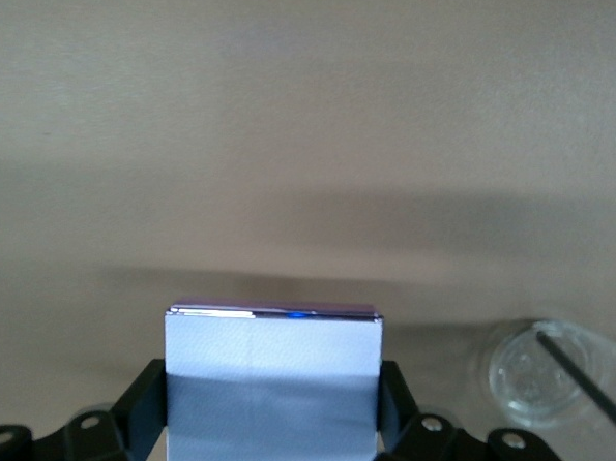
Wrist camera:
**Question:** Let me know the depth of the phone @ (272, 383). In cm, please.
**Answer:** 13.3 centimeters.

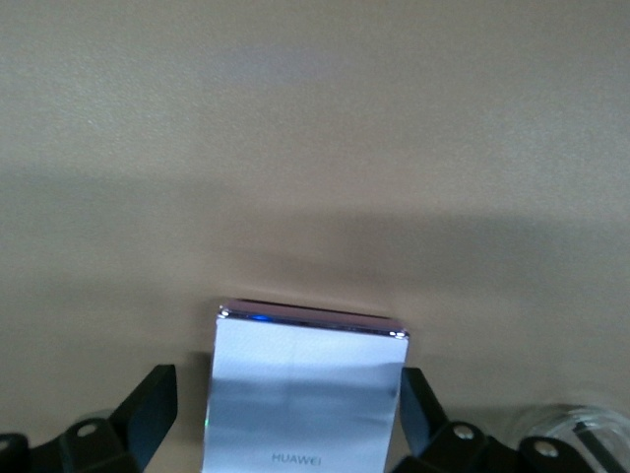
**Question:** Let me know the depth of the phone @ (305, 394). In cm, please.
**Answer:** 15.0 centimeters.

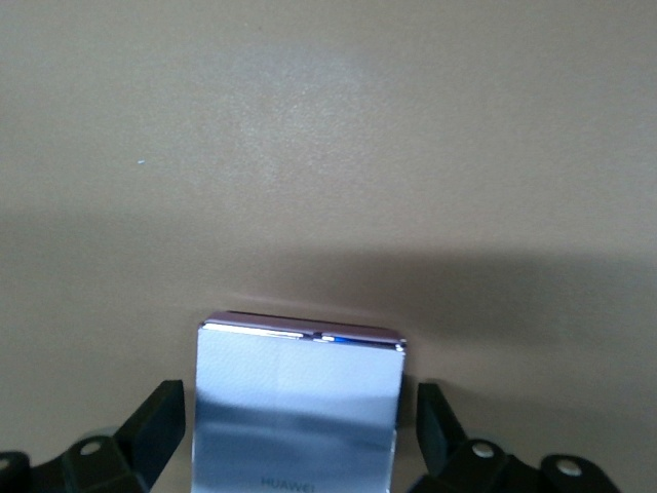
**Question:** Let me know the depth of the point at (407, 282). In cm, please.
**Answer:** 14.6 centimeters.

